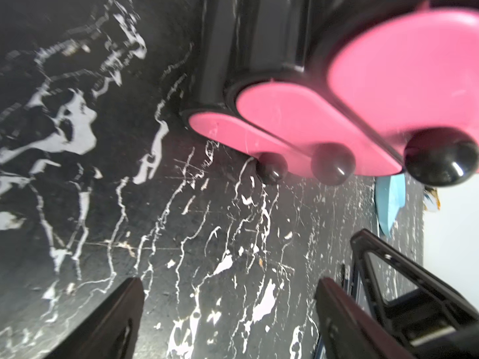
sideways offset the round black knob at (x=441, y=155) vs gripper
103 mm right
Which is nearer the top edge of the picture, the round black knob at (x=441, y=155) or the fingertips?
the round black knob at (x=441, y=155)
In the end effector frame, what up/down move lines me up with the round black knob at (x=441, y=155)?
43 mm up
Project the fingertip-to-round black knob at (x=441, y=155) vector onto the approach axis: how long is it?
36 mm
